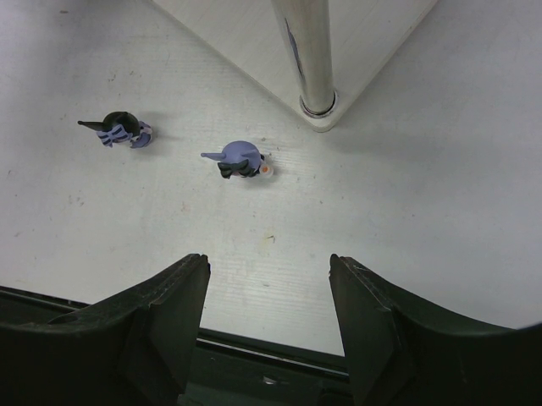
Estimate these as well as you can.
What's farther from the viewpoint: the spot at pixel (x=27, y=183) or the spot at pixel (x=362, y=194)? spot at pixel (x=27, y=183)
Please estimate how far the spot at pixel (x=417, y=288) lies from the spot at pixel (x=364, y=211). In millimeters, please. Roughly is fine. 86
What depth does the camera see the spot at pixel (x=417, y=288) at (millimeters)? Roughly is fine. 309
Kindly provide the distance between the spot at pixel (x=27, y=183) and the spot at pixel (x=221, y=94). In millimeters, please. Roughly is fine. 269
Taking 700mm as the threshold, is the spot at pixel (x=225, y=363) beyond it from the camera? no
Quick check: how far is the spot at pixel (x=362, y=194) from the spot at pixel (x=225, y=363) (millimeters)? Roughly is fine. 224
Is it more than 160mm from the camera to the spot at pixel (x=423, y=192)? yes
